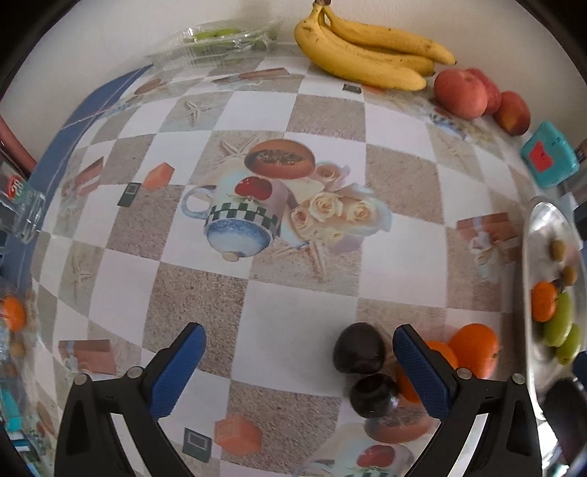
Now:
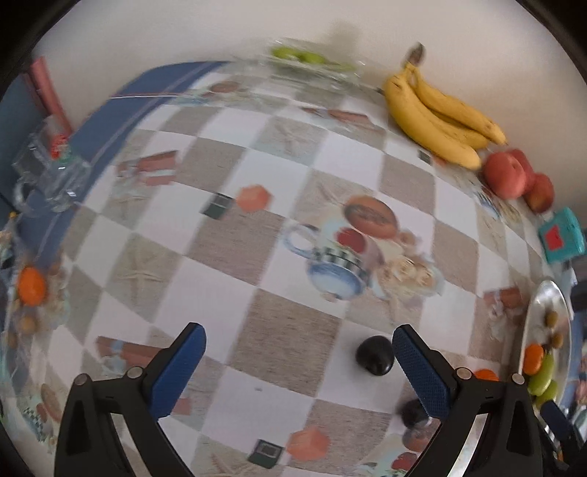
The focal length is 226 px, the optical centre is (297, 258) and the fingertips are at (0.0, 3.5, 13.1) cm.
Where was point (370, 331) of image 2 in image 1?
[288, 290]
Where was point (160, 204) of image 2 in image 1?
[89, 209]
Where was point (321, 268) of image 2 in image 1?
[218, 226]
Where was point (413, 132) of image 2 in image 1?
[333, 66]
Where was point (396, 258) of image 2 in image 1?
[313, 196]
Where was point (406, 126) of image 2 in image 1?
[325, 63]
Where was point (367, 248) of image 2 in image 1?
[273, 193]
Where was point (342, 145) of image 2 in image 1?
[247, 100]
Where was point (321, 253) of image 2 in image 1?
[218, 210]
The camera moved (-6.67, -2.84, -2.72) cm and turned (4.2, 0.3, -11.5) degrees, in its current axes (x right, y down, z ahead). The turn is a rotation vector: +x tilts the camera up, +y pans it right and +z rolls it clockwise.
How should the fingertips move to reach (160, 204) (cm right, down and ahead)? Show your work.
In image 1: (89, 209)
Lens distortion: too large to triangulate
Depth ≈ 18.1 cm
Right of the camera ≈ -13.0 cm
Down from the camera ≈ -5.1 cm
From the fingertips = (right, down, depth) − fingertips = (-13.0, -5.1, 18.1) − (0.0, 3.5, 13.1) = (-13.0, -8.6, 5.0) cm
Between the fingers? no
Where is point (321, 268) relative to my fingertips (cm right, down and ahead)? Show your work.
In image 1: (218, 226)
Lens distortion: small
Corrected for the turn = (218, 226) rotated by (-4.2, -0.3, 11.5) degrees = (224, 228)
Parallax in x = 224 − 321 = -97 px
Pixels from centre = 224 − 297 = -73 px
Depth = (focal length × move right − pixels from centre × move ahead) ÷ parallax = (226 × (-6.67) − (-73) × (-2.72)) ÷ (-97) = (-1507.42 − 198.56) ÷ (-97) = -1705.98 ÷ (-97) = 17.6 cm
Right of the camera = (x − centre x) × depth ÷ focal length = (321 − 297) × 17.6 ÷ 226 = 1.9 cm
Down from the camera = (y − centre y) × depth ÷ focal length = (268 − 258) × 17.6 ÷ 226 = 0.8 cm
From the fingertips = (right, down, depth) − fingertips = (1.9, 0.8, 17.6) − (0.0, 3.5, 13.1) = (1.9, -2.7, 4.5) cm
Between the fingers? no
